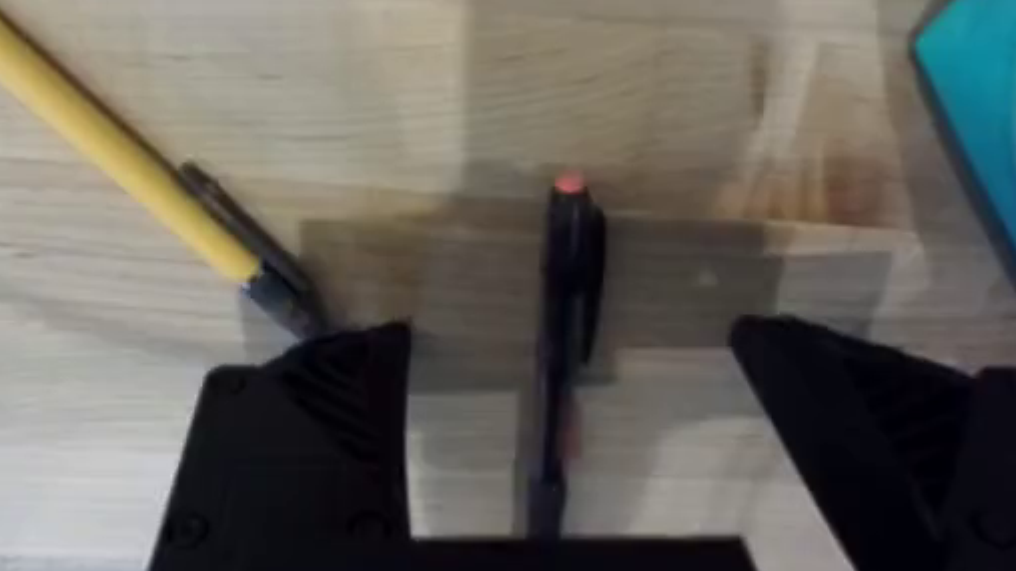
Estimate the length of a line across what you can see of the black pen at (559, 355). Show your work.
Actual size: about 1.4 cm
Endpoints: (538, 354), (588, 357)
Size in pixels = sqrt((588 - 538)^2 + (357 - 354)^2) = 50 px
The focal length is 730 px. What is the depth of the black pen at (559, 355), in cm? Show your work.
Distance = focal length * actual size / size in pixels = 730 * 1.4 / 50 = 20.4 cm
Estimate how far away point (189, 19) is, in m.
0.165
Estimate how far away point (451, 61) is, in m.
0.172
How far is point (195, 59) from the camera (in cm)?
16.9
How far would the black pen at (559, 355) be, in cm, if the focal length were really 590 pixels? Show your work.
Distance = focal length * actual size / size in pixels = 590 * 1.4 / 50 = 16.5 cm
